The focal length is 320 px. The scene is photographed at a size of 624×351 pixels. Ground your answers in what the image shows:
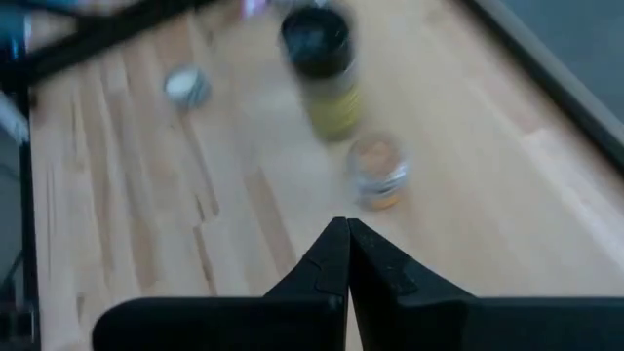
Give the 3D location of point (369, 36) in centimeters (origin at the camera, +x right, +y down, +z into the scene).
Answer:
(8.1, -22.0, 49.1)

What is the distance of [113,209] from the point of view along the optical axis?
0.46m

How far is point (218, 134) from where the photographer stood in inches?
18.61

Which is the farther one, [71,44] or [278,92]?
[71,44]

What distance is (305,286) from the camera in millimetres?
61

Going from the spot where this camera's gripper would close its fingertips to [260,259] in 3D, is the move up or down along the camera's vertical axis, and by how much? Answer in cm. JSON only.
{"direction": "down", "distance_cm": 8.5}

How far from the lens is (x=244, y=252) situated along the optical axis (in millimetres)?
401

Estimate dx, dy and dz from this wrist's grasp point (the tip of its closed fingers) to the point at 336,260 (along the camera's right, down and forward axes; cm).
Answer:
(-0.6, 0.1, -3.7)

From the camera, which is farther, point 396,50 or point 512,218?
point 396,50

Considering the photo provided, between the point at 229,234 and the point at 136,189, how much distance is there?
6.61 inches

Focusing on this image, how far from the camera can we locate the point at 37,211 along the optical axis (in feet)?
1.57

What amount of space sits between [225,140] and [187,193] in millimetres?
93

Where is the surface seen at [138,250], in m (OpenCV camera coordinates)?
(-0.243, 0.099, 0.426)

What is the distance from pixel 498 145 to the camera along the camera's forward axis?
1.296ft

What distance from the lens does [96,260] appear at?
0.43 m

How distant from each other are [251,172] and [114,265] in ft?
0.73

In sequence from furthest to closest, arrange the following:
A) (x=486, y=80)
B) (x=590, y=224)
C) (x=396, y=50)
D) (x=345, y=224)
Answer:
(x=396, y=50)
(x=486, y=80)
(x=590, y=224)
(x=345, y=224)

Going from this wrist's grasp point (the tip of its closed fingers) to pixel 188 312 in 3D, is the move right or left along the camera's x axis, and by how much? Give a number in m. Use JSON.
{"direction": "left", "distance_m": 0.025}

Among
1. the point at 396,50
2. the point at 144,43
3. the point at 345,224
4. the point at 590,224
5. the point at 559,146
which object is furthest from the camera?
the point at 144,43

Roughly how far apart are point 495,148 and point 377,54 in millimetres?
217

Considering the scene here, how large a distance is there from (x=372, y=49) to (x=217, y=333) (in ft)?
1.65

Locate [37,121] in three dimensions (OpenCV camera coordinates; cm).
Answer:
(-49.1, -9.8, 54.8)

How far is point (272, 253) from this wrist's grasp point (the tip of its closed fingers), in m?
0.30

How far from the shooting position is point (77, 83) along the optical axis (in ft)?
1.85

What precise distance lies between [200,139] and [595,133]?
51.8cm

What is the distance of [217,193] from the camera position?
1.434ft

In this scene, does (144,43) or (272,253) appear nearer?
(272,253)
